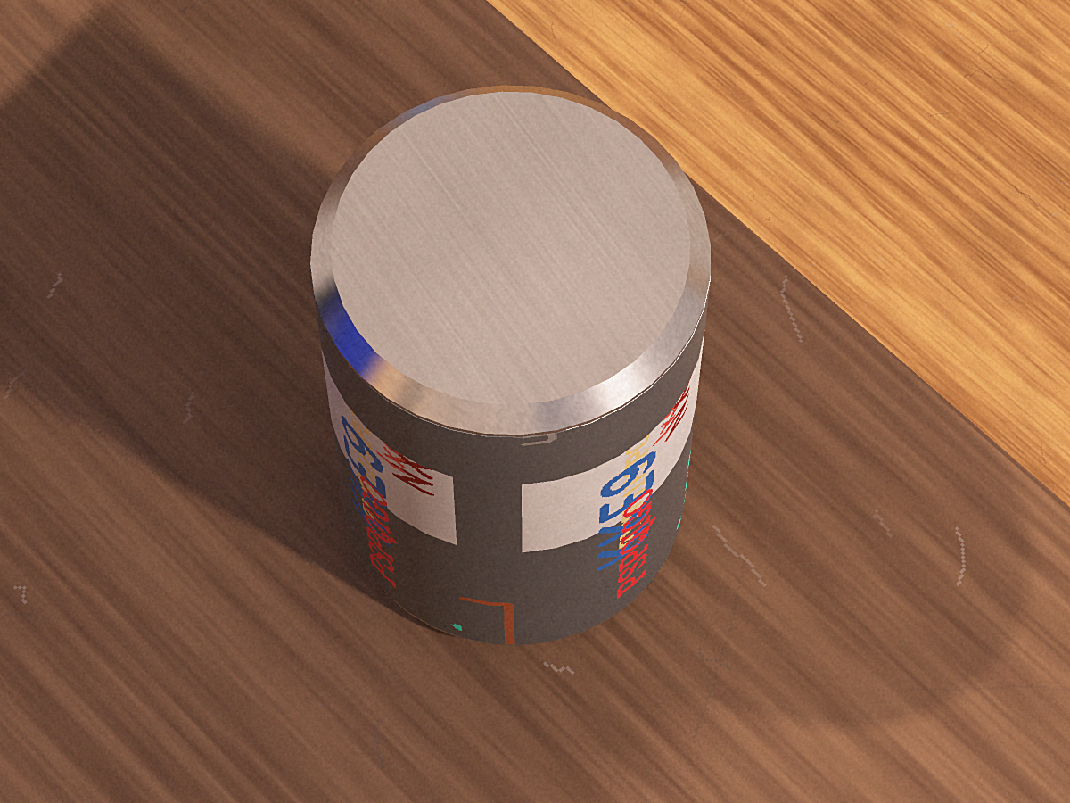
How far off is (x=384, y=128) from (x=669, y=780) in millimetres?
152

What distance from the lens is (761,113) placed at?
1597 millimetres

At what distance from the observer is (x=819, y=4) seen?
1629 millimetres

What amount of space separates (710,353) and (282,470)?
9.9 cm

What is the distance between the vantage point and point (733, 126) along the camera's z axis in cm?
159.3

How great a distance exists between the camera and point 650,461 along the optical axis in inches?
21.51

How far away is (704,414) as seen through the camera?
24.81 inches

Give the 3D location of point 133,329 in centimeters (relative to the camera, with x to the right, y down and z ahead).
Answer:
(-9.0, -1.6, 63.9)

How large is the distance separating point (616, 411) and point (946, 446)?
0.136 m

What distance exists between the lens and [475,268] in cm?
52.1

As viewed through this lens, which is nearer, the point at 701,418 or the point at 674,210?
the point at 674,210

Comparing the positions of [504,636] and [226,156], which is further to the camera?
[226,156]

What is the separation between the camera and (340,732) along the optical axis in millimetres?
597

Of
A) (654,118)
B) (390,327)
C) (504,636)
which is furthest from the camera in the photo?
(654,118)

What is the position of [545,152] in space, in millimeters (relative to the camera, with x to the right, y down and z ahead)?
(2, -46, 532)

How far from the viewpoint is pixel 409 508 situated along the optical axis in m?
0.552

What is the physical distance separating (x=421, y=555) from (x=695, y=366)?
0.236 feet

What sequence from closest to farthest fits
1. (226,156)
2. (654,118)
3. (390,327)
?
(390,327) → (226,156) → (654,118)

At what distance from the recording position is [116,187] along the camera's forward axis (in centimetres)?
65.6

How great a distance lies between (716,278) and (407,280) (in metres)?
0.141

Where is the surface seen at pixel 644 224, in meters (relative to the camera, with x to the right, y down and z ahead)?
(0.020, -0.033, 0.525)

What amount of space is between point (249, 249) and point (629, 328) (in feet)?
0.519
